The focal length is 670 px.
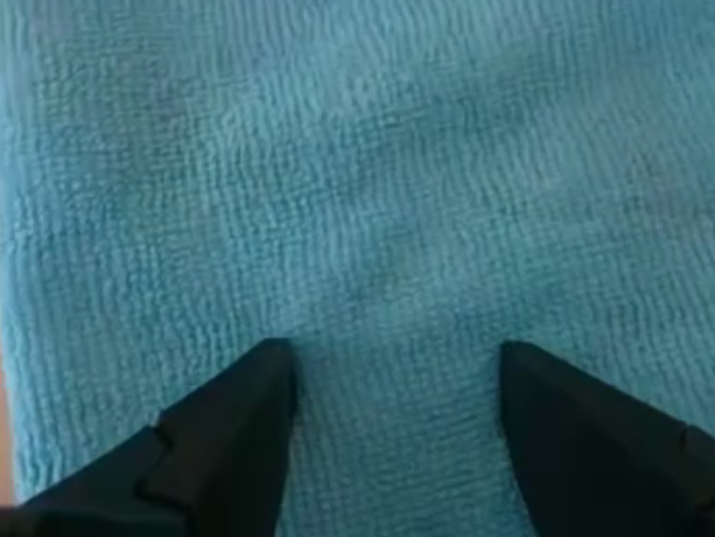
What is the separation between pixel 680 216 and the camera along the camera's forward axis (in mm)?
106

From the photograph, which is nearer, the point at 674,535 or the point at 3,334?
the point at 674,535

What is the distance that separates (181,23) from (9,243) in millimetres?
47

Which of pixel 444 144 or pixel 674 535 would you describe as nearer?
pixel 674 535

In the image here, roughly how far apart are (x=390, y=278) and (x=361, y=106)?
1.15 inches

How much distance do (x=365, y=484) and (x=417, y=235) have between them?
0.129ft

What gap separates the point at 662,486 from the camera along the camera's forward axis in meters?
0.06

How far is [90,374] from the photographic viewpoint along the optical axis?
101 mm

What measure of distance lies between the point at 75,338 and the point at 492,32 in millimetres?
84

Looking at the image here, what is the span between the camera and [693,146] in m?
0.11

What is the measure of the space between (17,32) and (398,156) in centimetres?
6.7

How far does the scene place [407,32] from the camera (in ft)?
0.37

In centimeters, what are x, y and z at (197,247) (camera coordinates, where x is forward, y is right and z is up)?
(10.8, -2.6, 0.3)

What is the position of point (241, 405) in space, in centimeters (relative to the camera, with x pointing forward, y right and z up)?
(8.0, -1.4, -1.6)

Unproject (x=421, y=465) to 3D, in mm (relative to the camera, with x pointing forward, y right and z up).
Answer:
(102, 10, -30)

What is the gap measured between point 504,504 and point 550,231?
0.139 feet

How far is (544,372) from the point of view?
93 mm

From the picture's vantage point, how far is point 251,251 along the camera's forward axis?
4.25 inches

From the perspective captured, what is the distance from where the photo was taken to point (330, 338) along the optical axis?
10.5cm

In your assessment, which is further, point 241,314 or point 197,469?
point 241,314

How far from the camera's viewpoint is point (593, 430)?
76 mm
